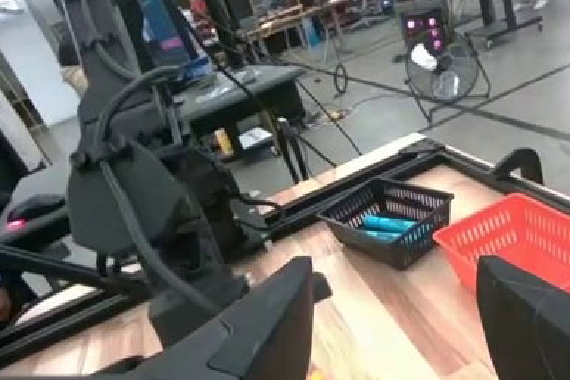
> Does moving the orange basket at pixel (519, 230) to the image centre require decreasing its x-coordinate?
yes
> Scanning the photo from its right edge to its left, does the centre come before or after the orange basket at pixel (519, 230)?
after
